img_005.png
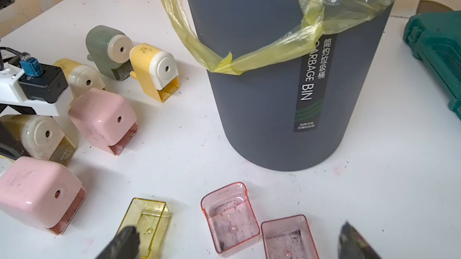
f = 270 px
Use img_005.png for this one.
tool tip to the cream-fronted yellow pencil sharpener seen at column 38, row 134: 36 cm
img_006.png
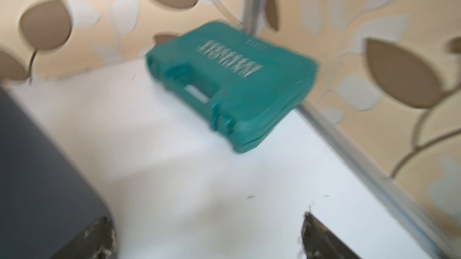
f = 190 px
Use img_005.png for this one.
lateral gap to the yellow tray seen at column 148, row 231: Left 11 cm
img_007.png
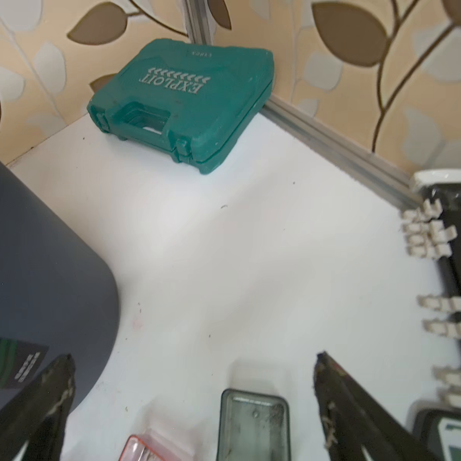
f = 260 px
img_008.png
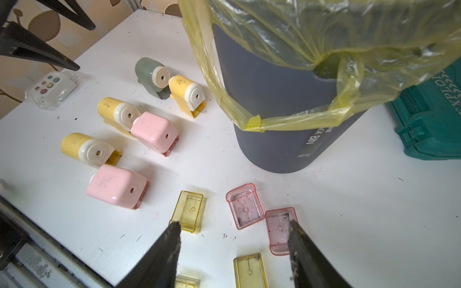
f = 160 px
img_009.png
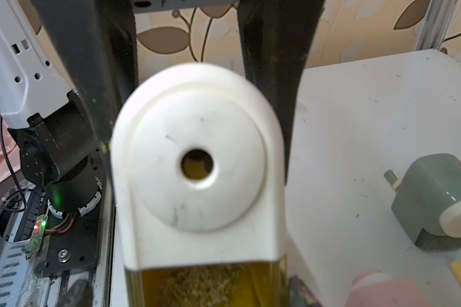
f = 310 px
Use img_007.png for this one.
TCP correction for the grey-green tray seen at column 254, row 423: Right 5 cm, down 13 cm
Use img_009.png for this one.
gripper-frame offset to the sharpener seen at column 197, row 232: Right 0 cm, up 3 cm, forward 0 cm
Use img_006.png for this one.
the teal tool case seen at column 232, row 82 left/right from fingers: Right 3 cm
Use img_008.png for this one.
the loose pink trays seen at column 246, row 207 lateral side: Right
